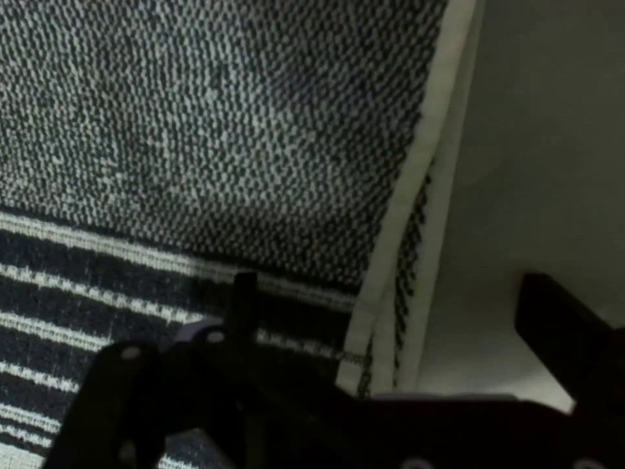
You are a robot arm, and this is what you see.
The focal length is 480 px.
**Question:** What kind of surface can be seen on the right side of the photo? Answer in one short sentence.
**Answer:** It is a plain, smooth, greyish surface.

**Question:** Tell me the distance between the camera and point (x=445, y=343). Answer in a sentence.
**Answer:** That's 0.173 m.

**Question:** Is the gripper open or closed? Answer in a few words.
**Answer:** It is open.

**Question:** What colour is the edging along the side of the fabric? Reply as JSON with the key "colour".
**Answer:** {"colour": "white"}

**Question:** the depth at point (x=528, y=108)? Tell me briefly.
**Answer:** Maybe 0.159 m.

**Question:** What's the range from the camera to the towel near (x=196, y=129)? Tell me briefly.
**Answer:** Around 0.162 m.

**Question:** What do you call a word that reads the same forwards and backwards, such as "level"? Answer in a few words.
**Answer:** A palindrome

